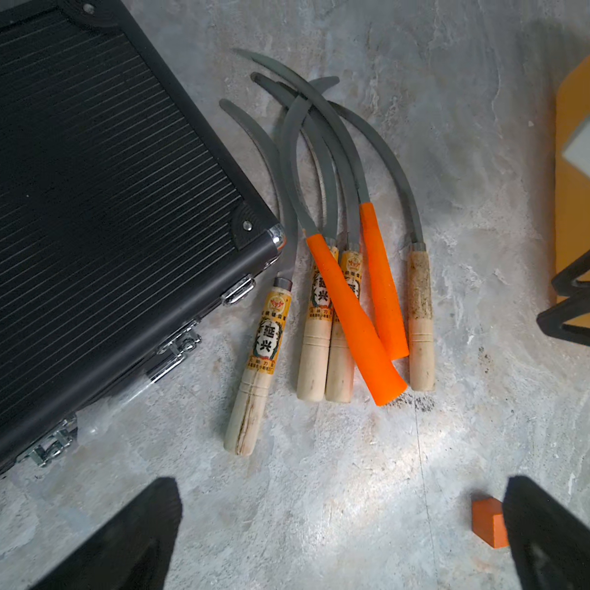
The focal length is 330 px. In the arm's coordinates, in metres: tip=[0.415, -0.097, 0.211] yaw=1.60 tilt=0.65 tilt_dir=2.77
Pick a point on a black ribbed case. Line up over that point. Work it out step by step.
Black ribbed case: pixel (27, 203)
Going straight down, the gripper lands at: (273, 392)
Error right in the picture ≈ -0.152 m
Error up in the picture ≈ 0.116 m
Picture right, in the arm's axes = (cos(yaw), sin(yaw)) = (cos(1.60), sin(1.60)) = (-0.029, 1.000)
Picture up, in the arm's axes = (-sin(yaw), cos(yaw)) = (-1.000, -0.029)
Move = error right × picture right + error up × picture up = -0.152 × (-0.029, 1.000) + 0.116 × (-1.000, -0.029) = (-0.112, -0.155) m
New position = tip + move = (0.415, -0.097) + (-0.112, -0.155) = (0.303, -0.252) m
Distance to move = √((-0.112)² + (-0.155)²) = 0.191 m
Lined up already (within 0.02 m)? 0.191 ≥ 0.02, so no
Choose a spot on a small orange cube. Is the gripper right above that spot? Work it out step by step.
Small orange cube: pixel (487, 520)
Going straight down, the gripper lands at: (273, 392)
Error right in the picture ≈ 0.206 m
Error up in the picture ≈ -0.119 m
Picture right, in the arm's axes = (cos(yaw), sin(yaw)) = (cos(1.60), sin(1.60)) = (-0.029, 1.000)
Picture up, in the arm's axes = (-sin(yaw), cos(yaw)) = (-1.000, -0.029)
Move = error right × picture right + error up × picture up = 0.206 × (-0.029, 1.000) + (-0.119) × (-1.000, -0.029) = (0.113, 0.209) m
New position = tip + move = (0.415, -0.097) + (0.113, 0.209) = (0.528, 0.112) m
Distance to move = √(0.113² + 0.209²) = 0.238 m
Lined up (within 0.02 m)? 0.238 ≥ 0.02, so no
